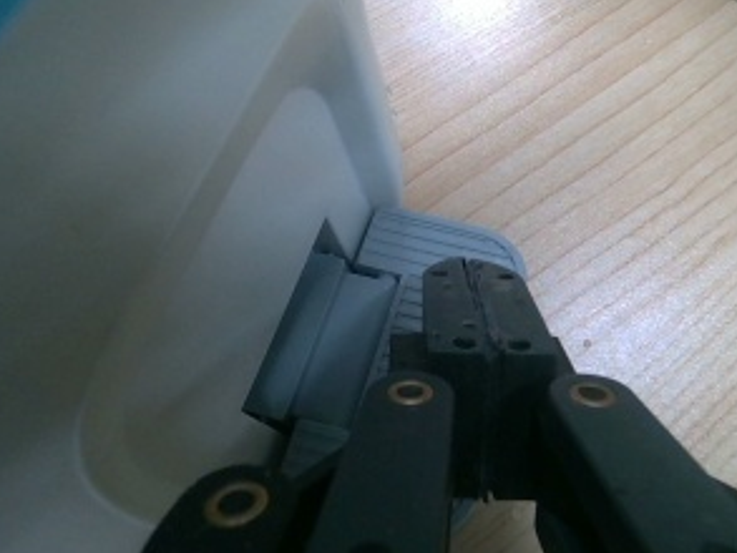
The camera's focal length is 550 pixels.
Prompt: Tell me the distance from the camera to the spot at pixel (602, 96).
Response: 0.149 meters

Prompt: distance camera the spot at pixel (277, 365)
Response: 0.107 meters

Prompt: dist the spot at pixel (703, 295) to the spot at pixel (298, 310)?
Response: 0.090 meters

Prompt: The spot at pixel (446, 8) vs the spot at pixel (298, 310): is the first one nearer the camera?
Response: no

